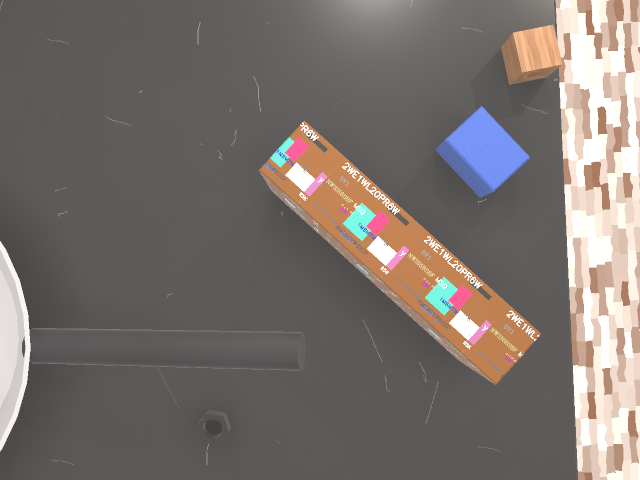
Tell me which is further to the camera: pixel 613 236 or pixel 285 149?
pixel 613 236

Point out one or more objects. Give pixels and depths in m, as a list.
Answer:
- block [531, 54]: 0.400 m

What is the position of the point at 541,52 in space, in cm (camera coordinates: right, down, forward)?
(14.4, -12.2, 40.0)

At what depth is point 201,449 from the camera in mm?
415

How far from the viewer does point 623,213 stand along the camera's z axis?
4.206 ft

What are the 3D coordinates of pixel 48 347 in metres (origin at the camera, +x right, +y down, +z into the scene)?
(-0.164, 0.065, 0.371)

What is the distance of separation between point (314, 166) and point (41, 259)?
215 millimetres

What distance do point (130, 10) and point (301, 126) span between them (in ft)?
0.607

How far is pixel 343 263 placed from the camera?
0.421 metres

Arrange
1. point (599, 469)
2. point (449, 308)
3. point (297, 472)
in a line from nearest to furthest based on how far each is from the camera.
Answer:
point (449, 308), point (297, 472), point (599, 469)

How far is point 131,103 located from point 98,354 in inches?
6.81

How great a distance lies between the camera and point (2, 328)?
414 millimetres

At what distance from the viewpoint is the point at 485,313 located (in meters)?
0.326

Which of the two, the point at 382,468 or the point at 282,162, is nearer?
the point at 282,162

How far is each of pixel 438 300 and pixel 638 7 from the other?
1.264 metres

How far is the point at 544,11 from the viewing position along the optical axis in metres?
0.429

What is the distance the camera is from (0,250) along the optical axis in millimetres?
376

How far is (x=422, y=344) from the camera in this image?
418mm
